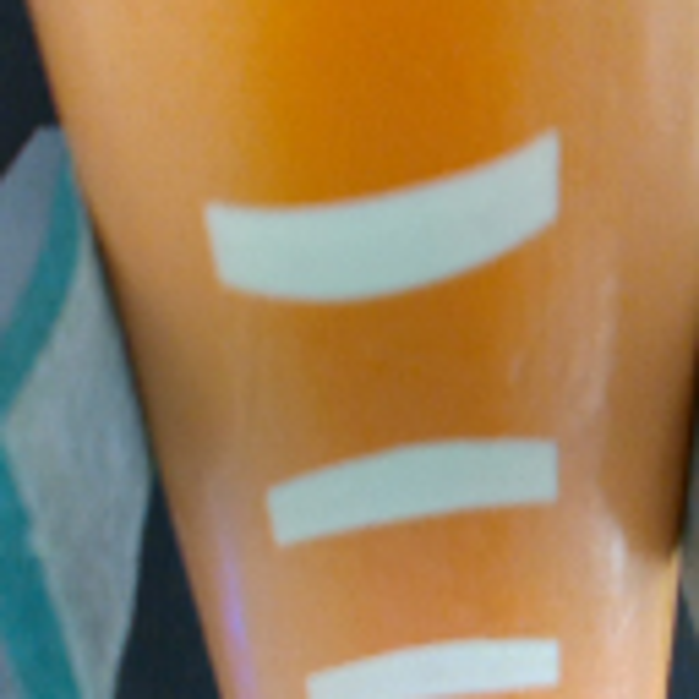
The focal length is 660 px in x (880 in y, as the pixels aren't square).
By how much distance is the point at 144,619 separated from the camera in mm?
145

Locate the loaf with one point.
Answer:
[384,111]

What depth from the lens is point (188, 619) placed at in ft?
0.480

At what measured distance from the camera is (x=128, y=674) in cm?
15.0

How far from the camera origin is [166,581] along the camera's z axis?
14.2 cm

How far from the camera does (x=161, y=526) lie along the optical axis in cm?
13.7
